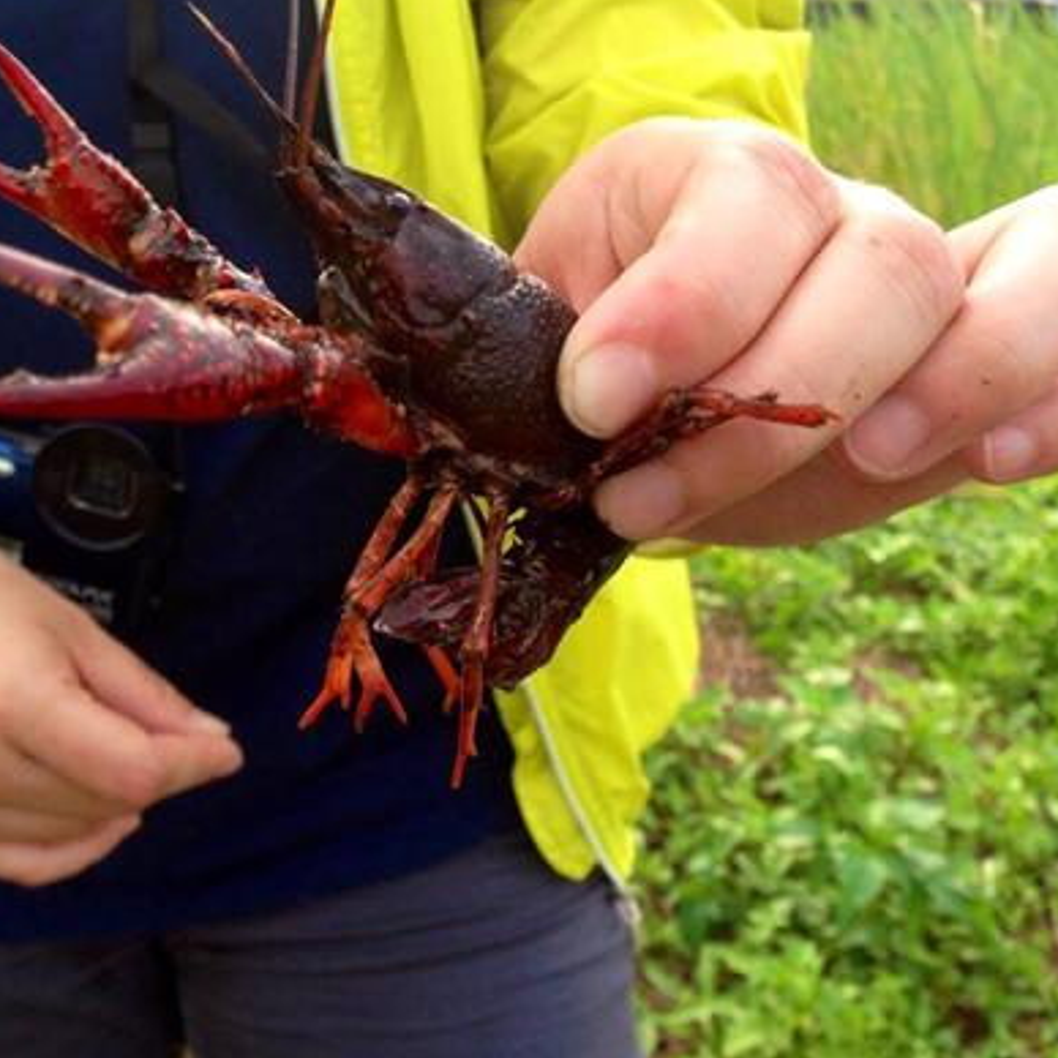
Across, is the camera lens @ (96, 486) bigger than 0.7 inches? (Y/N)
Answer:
Y
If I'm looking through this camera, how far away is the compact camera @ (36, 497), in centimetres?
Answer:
~71.6 centimetres
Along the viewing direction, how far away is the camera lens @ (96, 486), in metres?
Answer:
~0.712 metres
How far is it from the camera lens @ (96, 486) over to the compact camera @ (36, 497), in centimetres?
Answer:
~1.8 centimetres
